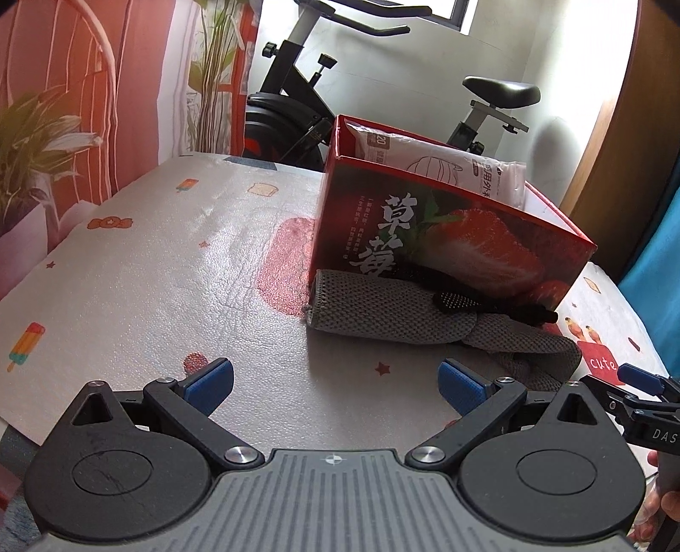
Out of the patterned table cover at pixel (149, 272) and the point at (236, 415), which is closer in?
the point at (236, 415)
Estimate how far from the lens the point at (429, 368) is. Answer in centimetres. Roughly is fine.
roughly 26 cm
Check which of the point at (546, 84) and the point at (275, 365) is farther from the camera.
the point at (546, 84)
